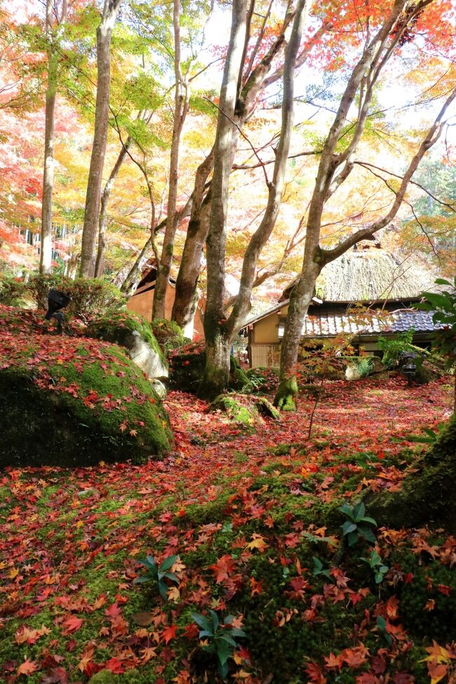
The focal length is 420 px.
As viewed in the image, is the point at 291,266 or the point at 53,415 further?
the point at 291,266

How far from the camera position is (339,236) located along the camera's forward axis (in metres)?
15.7

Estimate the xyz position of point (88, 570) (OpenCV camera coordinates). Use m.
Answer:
(-0.96, 1.56, 2.89)

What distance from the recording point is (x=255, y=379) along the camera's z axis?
39.7ft

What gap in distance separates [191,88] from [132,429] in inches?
446

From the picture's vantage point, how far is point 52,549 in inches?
133

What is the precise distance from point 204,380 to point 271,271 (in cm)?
775

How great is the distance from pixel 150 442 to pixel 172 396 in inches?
139

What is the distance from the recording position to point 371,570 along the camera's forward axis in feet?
6.97

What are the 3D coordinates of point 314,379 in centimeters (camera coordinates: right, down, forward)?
(296, 129, 1445)

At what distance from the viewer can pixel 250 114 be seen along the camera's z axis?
33.6ft

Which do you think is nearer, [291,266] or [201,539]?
[201,539]

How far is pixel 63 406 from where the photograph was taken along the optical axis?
5.13 meters

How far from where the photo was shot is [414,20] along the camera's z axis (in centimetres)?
887

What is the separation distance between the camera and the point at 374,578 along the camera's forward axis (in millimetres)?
2100

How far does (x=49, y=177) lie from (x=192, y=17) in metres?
6.10

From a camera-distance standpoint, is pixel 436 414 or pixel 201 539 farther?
pixel 436 414

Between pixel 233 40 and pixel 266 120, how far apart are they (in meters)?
4.79

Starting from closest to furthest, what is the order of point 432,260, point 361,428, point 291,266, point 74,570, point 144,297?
point 74,570, point 361,428, point 291,266, point 432,260, point 144,297

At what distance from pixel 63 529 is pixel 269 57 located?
33.4ft

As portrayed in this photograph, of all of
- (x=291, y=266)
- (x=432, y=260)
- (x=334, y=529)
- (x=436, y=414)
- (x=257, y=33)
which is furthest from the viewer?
(x=432, y=260)

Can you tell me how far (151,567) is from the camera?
2490 millimetres

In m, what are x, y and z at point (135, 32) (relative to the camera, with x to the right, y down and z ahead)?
(-2.66, -8.85, 12.09)
